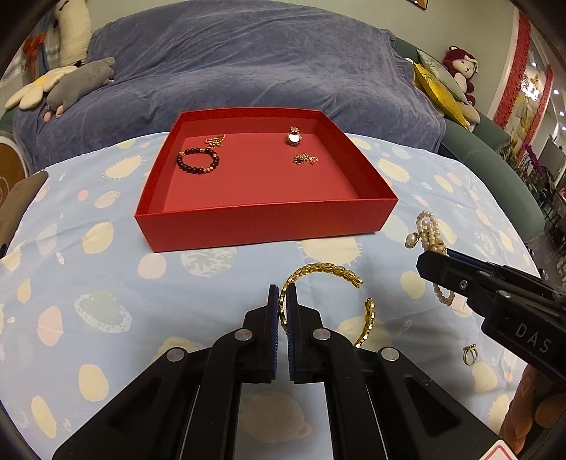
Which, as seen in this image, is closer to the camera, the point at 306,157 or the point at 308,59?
the point at 306,157

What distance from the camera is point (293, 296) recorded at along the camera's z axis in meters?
0.11

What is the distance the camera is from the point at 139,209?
0.15 metres

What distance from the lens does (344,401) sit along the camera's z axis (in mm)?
47

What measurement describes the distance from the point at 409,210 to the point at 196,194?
281mm

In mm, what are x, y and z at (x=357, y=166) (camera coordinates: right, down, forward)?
(93, -91, 258)

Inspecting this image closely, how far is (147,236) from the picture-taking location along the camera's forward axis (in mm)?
162

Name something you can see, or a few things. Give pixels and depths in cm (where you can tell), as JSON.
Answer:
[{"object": "gold chain bracelet", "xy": [328, 269]}, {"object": "gold ring", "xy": [469, 354]}, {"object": "dark beaded bracelet", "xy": [197, 161]}, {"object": "patterned worktop", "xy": [105, 283], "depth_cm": 15.0}, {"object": "red tray", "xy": [268, 219], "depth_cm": 18.1}, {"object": "small gold watch", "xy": [293, 136], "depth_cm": 32.3}]

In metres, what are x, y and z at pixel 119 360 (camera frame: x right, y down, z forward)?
(-0.129, 0.096, 0.114)

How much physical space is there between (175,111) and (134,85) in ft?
1.02

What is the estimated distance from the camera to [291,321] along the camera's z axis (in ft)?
0.30

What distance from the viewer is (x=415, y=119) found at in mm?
812

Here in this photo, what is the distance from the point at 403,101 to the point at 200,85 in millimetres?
938

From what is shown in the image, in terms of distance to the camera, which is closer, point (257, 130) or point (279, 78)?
point (257, 130)

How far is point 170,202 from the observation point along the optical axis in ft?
0.73

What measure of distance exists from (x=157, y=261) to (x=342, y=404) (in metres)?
0.19

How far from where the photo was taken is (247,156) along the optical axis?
297mm

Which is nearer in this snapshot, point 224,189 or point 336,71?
point 224,189
